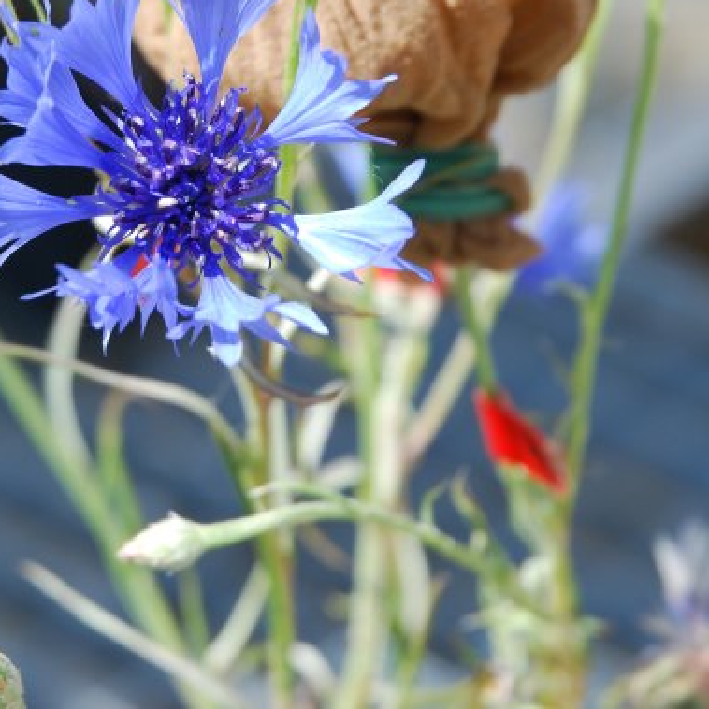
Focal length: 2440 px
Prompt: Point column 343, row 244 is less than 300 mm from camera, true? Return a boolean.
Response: True

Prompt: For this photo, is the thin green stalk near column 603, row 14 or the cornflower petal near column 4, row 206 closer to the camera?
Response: The cornflower petal.

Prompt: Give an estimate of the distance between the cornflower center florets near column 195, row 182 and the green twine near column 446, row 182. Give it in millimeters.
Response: About 45 mm.

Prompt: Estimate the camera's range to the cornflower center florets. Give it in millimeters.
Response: About 217 mm.

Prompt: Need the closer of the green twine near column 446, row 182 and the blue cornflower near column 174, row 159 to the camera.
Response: The blue cornflower.

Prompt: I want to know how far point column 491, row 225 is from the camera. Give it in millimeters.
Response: About 260 mm.

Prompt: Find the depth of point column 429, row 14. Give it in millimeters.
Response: About 235 mm.

